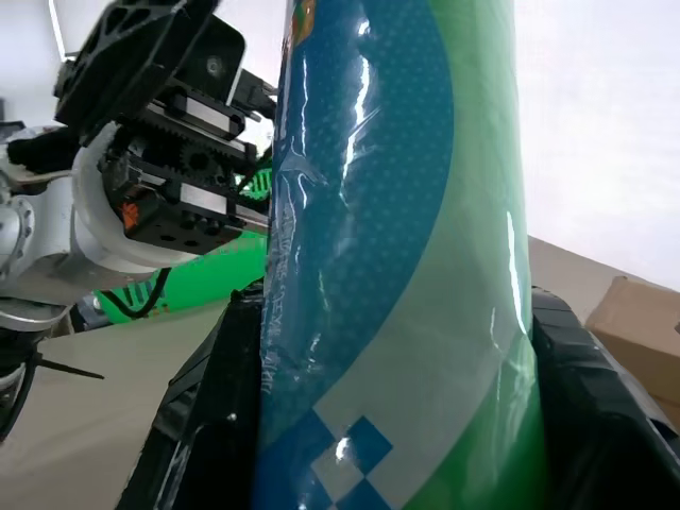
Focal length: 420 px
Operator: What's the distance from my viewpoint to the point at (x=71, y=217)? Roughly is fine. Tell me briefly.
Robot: Somewhere near 18 cm.
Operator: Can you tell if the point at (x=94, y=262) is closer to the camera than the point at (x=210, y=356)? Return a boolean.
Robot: false
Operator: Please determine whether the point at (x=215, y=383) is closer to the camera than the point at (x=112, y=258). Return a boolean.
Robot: true
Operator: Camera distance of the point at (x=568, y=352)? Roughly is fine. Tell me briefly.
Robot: About 6 cm from the camera.
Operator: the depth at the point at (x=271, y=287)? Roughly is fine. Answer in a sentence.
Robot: It's about 7 cm away.
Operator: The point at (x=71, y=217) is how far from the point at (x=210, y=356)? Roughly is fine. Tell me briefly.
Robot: roughly 15 cm
